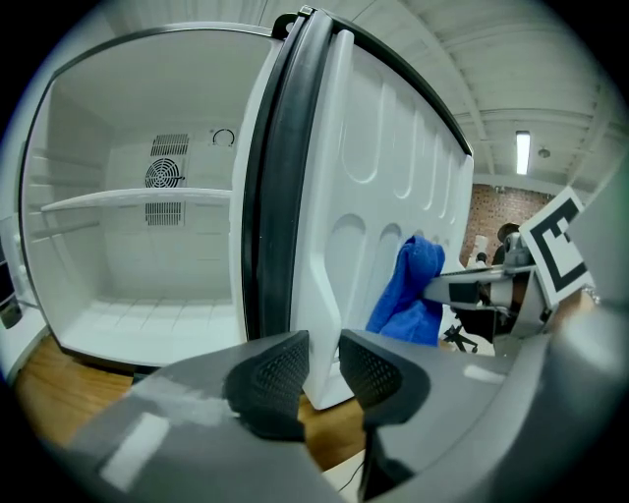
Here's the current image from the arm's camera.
Tell me the distance from the viewpoint to the cloth located at (407, 290).
Options: 4.2 in | 3.0 in | 6.1 in | 8.7 in
6.1 in
What's the camera's distance to point (298, 205)?
Options: 3.9 in | 7.2 in
3.9 in
Work out how far point (297, 137) is from the camera's viewpoint.
Options: 10.0 in | 5.7 in | 3.3 in
3.3 in
